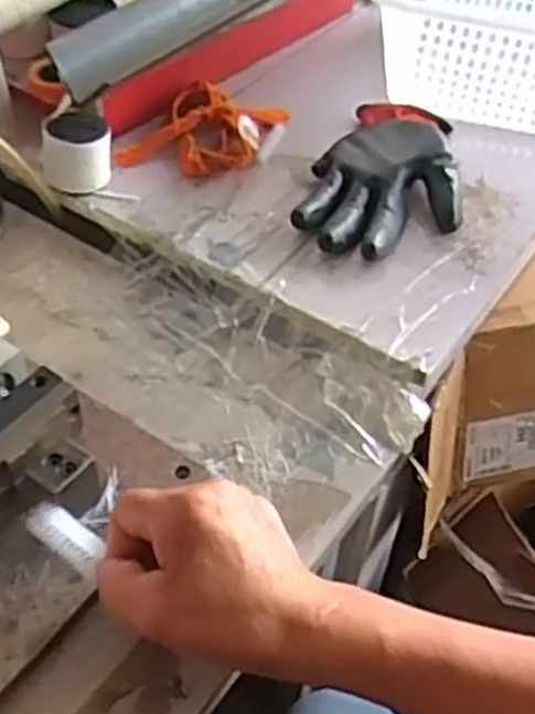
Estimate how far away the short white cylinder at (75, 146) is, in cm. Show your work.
Opposite edges: (74, 107), (74, 194)
True size ≈ 6.7 cm
Size in the image = 194 - 107 = 87 px
Focal length ≈ 860 px
Depth = focal length × true size / size in the image = 860 × 6.7 / 87 = 66.2 cm
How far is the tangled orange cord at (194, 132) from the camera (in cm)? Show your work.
Opposite edges: (113, 161), (289, 116)
True size ≈ 15.1 cm
Size in the image = √((289 - 113)² + (161 - 116)²) = 182 px
Depth = focal length × true size / size in the image = 860 × 15.1 / 182 = 71.4 cm
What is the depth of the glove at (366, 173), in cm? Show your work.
Opposite edges: (290, 213), (462, 212)
True size ≈ 13.7 cm
Size in the image = √((462 - 290)² + (213 - 212)²) = 172 px
Depth = focal length × true size / size in the image = 860 × 13.7 / 172 = 68.5 cm
